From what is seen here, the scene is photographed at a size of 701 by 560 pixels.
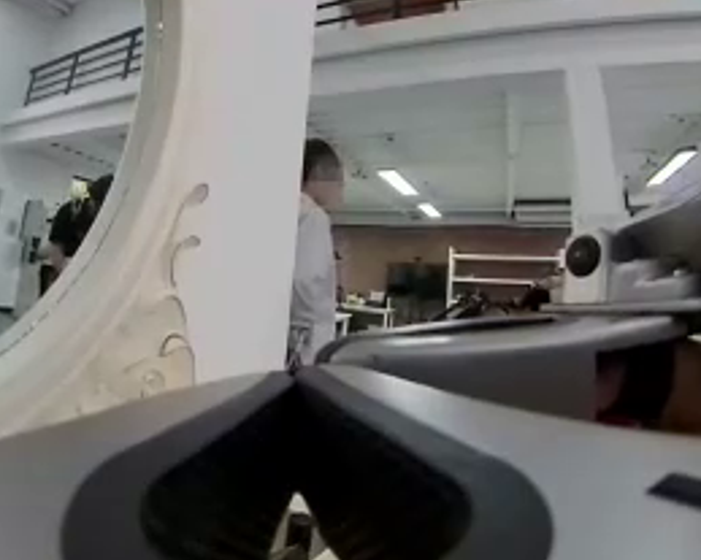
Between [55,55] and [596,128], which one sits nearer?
[55,55]

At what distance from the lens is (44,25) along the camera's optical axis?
0.26 meters

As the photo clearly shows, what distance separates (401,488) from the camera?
79 millimetres

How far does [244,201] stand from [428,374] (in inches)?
18.34

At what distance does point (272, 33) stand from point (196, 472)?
64.8 centimetres

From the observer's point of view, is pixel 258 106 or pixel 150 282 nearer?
pixel 150 282

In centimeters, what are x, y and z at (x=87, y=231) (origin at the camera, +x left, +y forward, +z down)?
(25.1, 34.1, -3.8)

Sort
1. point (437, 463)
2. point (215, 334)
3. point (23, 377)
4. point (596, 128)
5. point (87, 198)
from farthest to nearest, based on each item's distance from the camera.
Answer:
point (596, 128) > point (215, 334) > point (87, 198) > point (23, 377) > point (437, 463)

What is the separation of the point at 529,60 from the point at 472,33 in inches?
16.94

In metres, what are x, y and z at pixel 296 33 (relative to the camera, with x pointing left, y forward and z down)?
(0.087, 0.645, -0.443)

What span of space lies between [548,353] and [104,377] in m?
0.34

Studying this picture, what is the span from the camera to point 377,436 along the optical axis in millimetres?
84

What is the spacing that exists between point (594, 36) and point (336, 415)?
3144 millimetres

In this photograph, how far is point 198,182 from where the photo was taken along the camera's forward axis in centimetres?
42.5

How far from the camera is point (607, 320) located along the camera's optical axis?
13.6 cm

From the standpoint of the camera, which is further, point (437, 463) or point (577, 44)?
point (577, 44)

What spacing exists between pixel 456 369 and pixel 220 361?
0.43 m

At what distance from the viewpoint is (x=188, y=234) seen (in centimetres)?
41.6

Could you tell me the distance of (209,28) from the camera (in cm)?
40.8

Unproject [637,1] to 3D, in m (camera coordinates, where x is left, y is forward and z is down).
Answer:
(-2.034, 2.124, -1.702)

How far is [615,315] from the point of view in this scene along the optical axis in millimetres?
143

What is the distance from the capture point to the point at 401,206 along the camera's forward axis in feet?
13.82

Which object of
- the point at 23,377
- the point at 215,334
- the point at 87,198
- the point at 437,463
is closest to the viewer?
the point at 437,463
